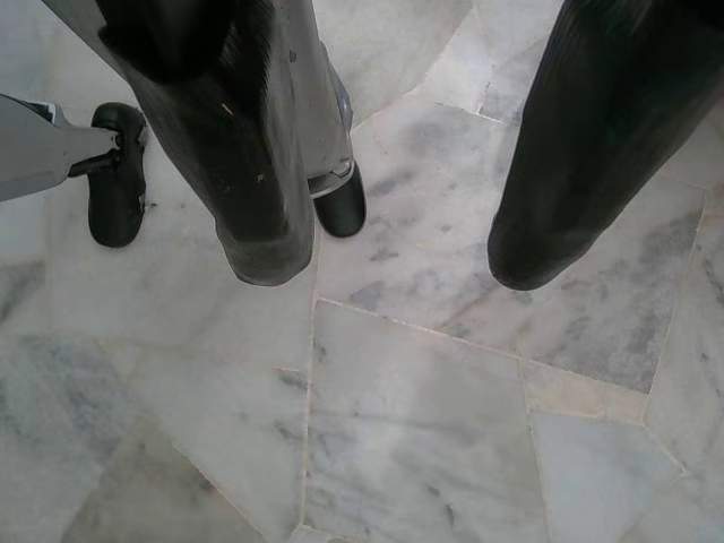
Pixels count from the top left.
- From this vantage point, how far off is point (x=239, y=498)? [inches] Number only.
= 24.4
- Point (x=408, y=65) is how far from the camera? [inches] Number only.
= 24.2
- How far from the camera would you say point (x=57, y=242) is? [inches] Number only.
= 23.8
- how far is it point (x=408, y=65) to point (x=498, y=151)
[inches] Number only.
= 6.8
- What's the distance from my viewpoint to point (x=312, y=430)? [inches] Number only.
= 24.5
